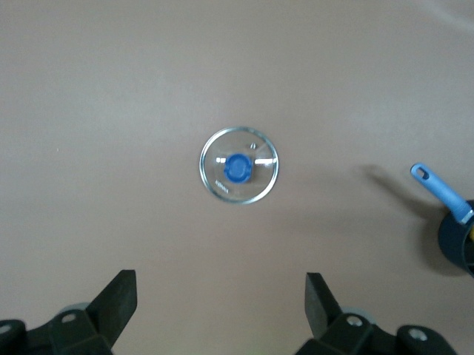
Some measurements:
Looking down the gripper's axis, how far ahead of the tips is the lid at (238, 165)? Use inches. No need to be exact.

approx. 17 inches

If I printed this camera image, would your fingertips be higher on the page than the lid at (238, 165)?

no

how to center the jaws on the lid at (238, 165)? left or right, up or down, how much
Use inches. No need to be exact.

0 inches to the right, 2 inches up

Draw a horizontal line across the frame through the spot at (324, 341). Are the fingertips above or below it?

above

